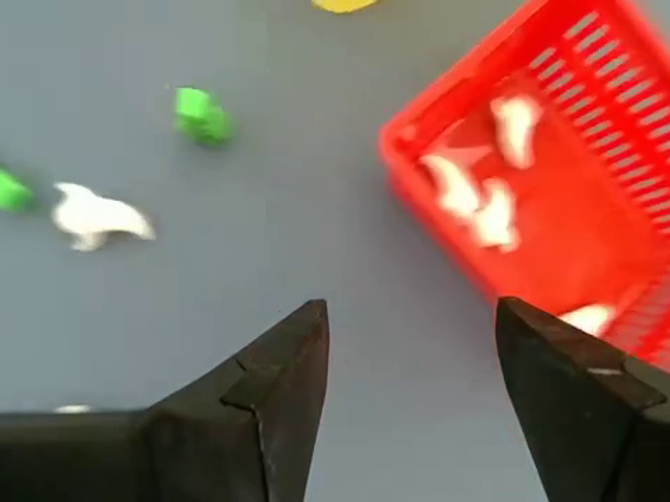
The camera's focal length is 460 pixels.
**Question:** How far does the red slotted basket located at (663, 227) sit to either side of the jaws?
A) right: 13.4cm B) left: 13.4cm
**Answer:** A)

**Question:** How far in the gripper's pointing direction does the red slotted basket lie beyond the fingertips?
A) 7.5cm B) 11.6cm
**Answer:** B)

